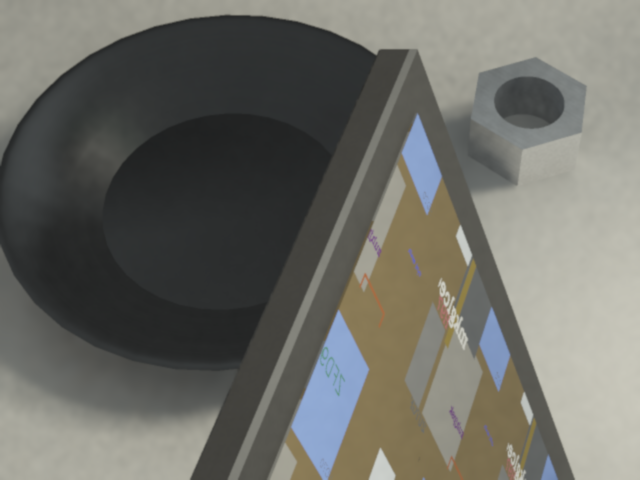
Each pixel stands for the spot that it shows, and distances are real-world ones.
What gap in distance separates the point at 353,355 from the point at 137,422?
8.50 inches

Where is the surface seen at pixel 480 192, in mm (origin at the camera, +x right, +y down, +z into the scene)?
(57, -17, 500)

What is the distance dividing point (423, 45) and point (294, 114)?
63 mm

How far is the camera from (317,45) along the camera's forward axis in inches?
20.42

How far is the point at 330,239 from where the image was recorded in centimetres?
23.8

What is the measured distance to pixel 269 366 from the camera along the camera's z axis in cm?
22.4

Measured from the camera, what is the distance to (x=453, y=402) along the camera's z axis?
0.950ft

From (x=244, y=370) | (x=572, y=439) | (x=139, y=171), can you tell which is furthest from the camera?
(x=139, y=171)

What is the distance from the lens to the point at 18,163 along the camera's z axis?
0.49 m

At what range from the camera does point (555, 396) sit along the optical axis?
450 millimetres

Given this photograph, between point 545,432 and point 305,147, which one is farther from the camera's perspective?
point 305,147

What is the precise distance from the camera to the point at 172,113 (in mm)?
518

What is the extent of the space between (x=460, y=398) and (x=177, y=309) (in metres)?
0.19

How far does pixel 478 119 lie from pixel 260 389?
28.7 centimetres

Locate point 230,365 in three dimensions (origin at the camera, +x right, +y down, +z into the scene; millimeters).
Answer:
(-28, 39, 436)

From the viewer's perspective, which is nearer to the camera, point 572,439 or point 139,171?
point 572,439

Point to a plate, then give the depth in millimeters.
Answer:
[175, 182], 501 millimeters

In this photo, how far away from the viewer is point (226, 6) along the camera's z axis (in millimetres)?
559
